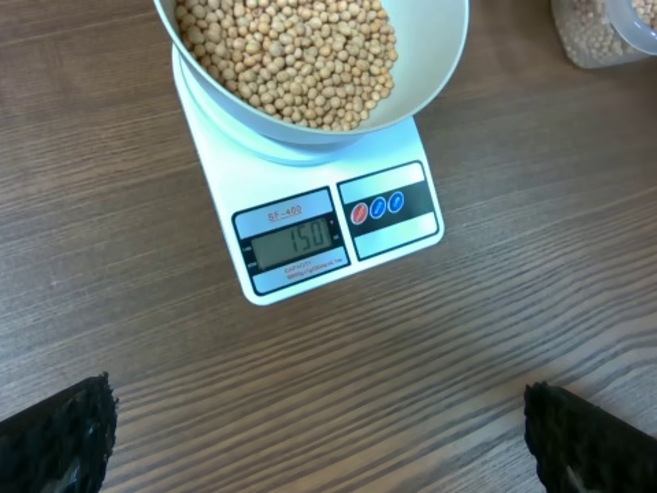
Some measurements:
| the spot at (x=497, y=289) camera depth | 349 millimetres |
| nearest to cam (the spot at (x=423, y=459)|the spot at (x=353, y=91)) | the spot at (x=353, y=91) |
| the spot at (x=77, y=147) distance from viewpoint | 278 millimetres |
| the spot at (x=396, y=169) distance from lens | 313 millimetres |
| point-to-point distance the spot at (x=353, y=91)–the spot at (x=396, y=169) | 65 millimetres |
| depth reading for the spot at (x=148, y=427) | 272 millimetres |
